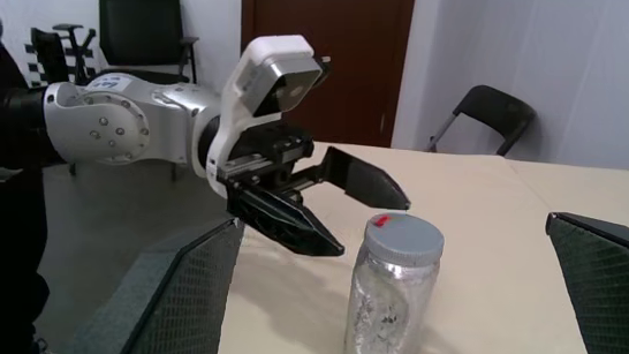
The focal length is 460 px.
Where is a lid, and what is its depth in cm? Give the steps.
Pixel: (403, 240)
Edge pixels: (365, 231), (442, 249)
Size in the image = sqrt((442 - 365)**2 + (249 - 231)**2) = 79 px
Actual size ~ 5.1 cm
Distance from the camera = focal length * actual size / size in the image = 460 * 5.1 / 79 = 29.7 cm
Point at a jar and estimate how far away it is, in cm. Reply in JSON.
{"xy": [398, 263], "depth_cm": 28.2}
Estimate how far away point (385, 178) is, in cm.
32.8
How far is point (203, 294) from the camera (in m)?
0.081
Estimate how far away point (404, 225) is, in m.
0.302
